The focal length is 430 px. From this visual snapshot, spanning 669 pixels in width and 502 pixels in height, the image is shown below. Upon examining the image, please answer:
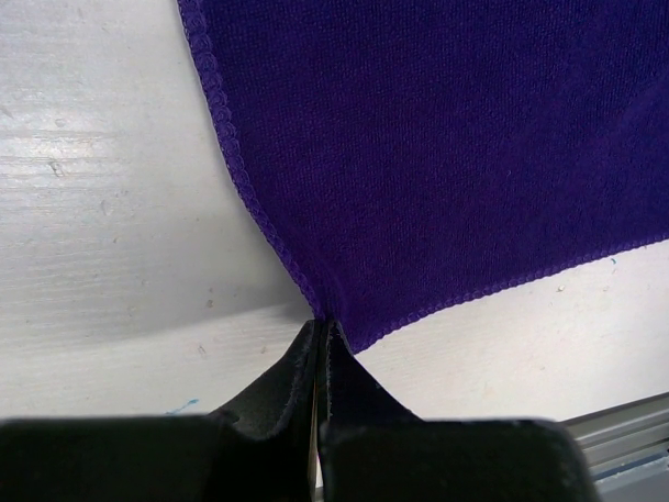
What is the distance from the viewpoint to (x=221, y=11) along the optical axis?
0.363 ft

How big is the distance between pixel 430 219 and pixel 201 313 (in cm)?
9.0

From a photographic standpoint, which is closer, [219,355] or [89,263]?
[89,263]

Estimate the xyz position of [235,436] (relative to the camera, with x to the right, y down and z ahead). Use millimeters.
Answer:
(-9, 17, 39)

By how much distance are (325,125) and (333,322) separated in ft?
0.204

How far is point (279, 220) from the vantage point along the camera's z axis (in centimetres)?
14.2

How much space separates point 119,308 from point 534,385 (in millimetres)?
221

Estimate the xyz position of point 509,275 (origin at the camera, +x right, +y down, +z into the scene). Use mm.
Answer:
(75, 10, 182)

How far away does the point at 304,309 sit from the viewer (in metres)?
0.168

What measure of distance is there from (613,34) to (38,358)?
0.224 meters

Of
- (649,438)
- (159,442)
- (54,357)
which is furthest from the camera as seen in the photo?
(649,438)

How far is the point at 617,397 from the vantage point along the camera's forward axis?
28.4 centimetres

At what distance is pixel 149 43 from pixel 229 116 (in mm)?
26

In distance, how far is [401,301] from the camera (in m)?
0.169

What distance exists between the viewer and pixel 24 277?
5.16 inches

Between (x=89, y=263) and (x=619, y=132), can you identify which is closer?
(x=89, y=263)

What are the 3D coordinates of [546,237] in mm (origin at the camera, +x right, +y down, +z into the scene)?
(90, -6, 178)

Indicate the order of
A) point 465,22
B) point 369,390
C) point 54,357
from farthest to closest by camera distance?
point 54,357, point 465,22, point 369,390

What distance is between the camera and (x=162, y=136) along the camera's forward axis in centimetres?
12.2

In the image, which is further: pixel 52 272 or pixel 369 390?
pixel 52 272

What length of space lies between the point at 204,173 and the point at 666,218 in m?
0.203

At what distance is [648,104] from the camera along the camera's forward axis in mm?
161

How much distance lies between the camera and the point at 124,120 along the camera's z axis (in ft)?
0.386
